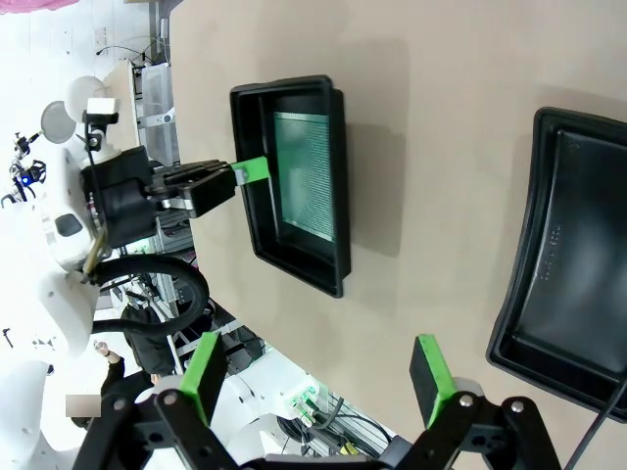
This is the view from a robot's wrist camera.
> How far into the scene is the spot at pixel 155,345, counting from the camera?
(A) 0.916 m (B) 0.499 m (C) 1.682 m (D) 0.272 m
C
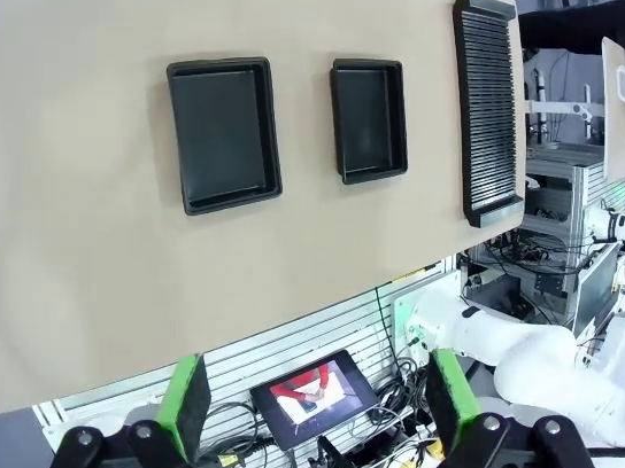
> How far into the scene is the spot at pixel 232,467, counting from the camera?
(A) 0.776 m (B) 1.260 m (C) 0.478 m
A
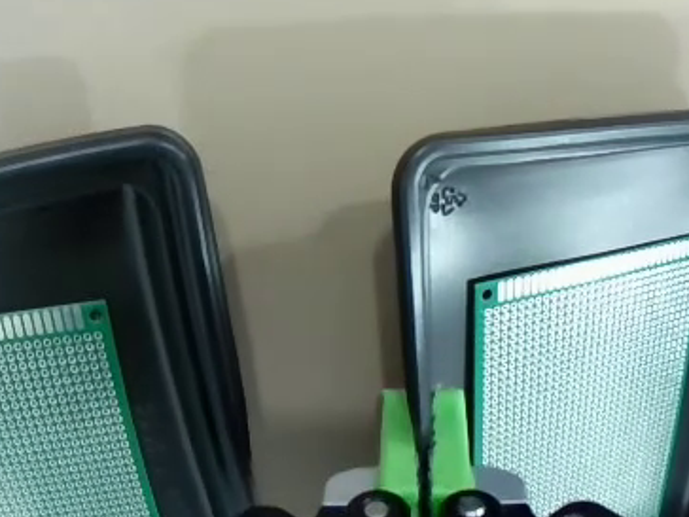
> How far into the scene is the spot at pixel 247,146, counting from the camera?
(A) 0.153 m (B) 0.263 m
A
